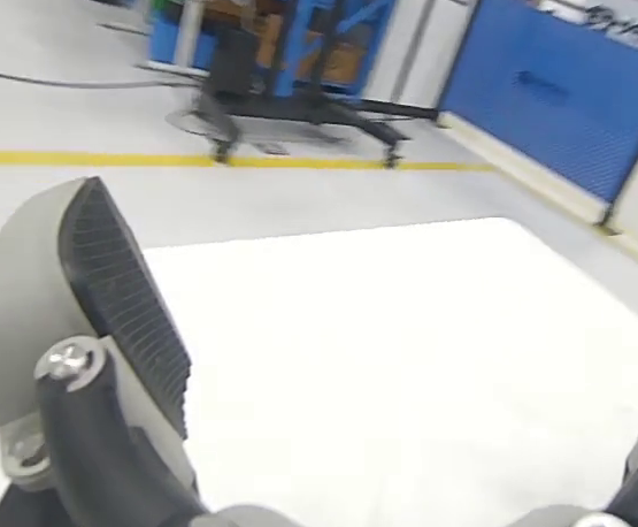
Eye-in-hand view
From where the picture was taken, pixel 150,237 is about 173 centimetres away.
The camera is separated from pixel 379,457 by 39 centimetres.
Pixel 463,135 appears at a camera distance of 380 centimetres.
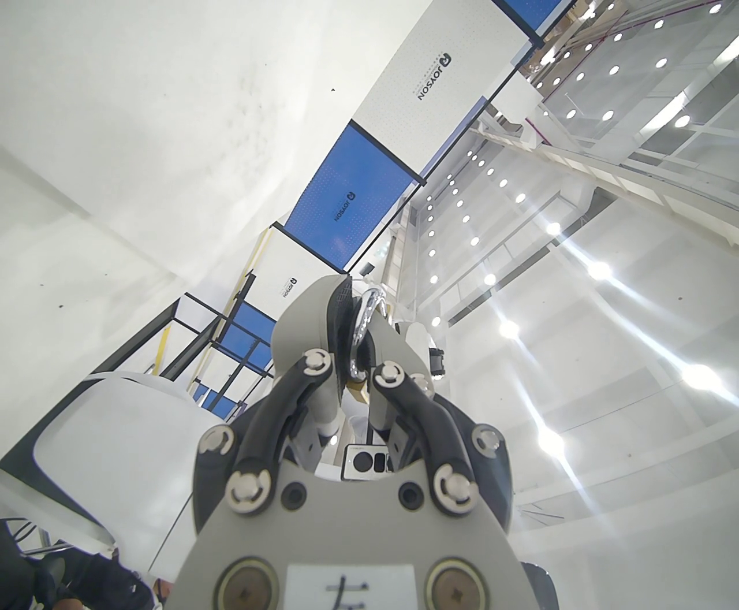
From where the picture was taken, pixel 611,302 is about 727 centimetres away.
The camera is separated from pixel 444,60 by 229 centimetres.
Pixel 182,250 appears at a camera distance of 24 centimetres.
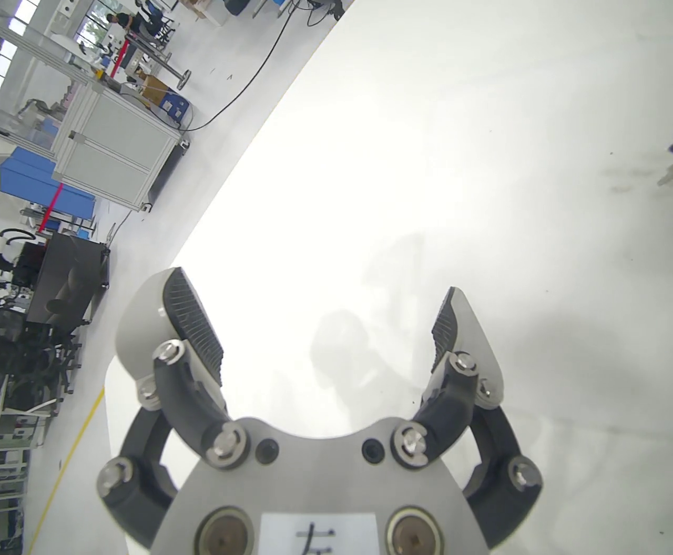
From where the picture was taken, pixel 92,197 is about 522 centimetres away.
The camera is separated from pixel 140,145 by 227 centimetres.
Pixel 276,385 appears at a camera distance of 21 centimetres.
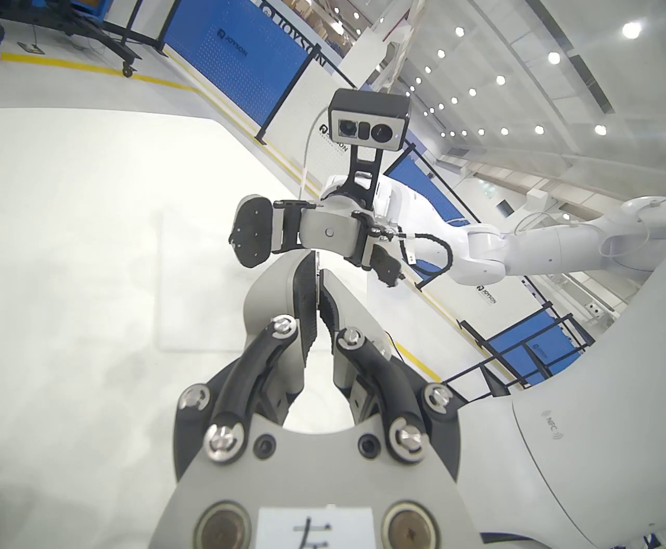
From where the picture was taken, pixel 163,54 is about 260 centimetres away.
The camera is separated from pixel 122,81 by 172 centimetres.
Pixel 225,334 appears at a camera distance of 28 centimetres.
